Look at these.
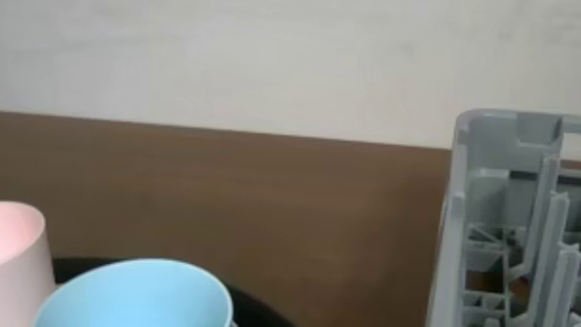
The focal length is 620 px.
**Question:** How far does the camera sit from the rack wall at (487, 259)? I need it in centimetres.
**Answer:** About 40.8 cm from the camera.

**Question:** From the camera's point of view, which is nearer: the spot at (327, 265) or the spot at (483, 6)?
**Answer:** The spot at (327, 265) is in front.

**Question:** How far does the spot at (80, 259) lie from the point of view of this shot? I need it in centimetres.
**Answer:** The depth is 40.6 cm.

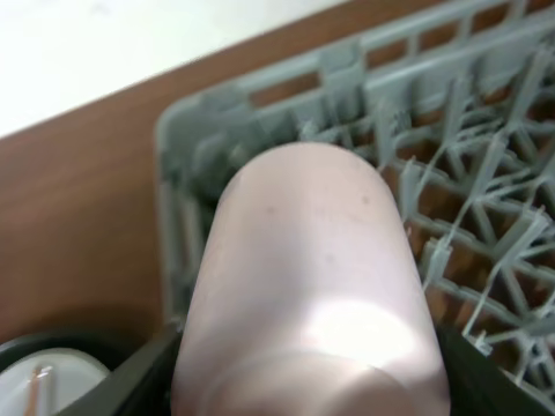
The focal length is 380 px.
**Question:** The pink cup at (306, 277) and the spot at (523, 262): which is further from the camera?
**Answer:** The spot at (523, 262) is the farther one.

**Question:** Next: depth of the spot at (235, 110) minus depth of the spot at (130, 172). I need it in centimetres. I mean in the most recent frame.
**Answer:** Close to -12.4 cm.

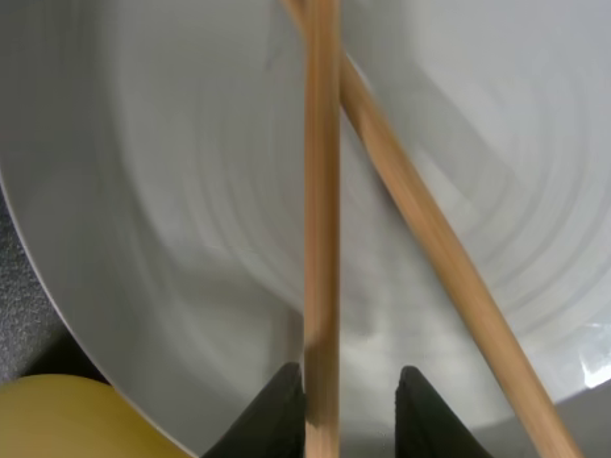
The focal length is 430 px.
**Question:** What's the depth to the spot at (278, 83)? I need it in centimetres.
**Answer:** Close to 10.1 cm.

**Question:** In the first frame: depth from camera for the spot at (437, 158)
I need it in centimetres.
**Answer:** Maybe 59.6 cm.

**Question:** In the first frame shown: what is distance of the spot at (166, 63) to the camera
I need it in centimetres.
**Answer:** I'd estimate 66.4 cm.

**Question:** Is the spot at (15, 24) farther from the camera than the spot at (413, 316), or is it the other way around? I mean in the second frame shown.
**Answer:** The more distant is the spot at (15, 24).

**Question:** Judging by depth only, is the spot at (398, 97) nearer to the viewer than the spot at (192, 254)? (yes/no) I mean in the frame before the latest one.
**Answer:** No.

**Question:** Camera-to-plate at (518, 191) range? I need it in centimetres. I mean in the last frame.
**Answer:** That's 9.1 cm.

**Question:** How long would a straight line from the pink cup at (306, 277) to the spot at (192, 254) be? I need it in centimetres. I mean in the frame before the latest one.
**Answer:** Close to 20.3 cm.

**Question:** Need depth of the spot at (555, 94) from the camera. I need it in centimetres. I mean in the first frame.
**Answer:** It's roughly 56.7 cm from the lens.

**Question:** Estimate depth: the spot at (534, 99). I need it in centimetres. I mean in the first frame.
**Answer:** Somewhere near 57.4 cm.

